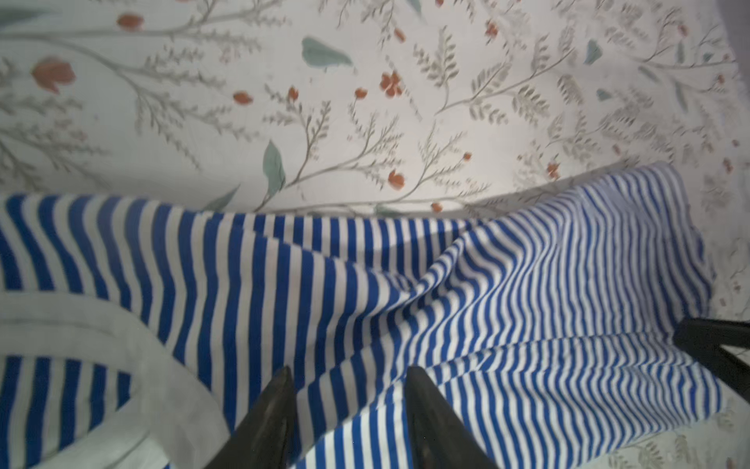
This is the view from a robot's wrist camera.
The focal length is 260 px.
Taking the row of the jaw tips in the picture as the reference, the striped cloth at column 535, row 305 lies above it.
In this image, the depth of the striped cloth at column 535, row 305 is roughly 16.4 centimeters.
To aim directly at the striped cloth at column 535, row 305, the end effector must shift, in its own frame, down.
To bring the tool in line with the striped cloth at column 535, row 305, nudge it right.
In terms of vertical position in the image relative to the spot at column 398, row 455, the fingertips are further up.
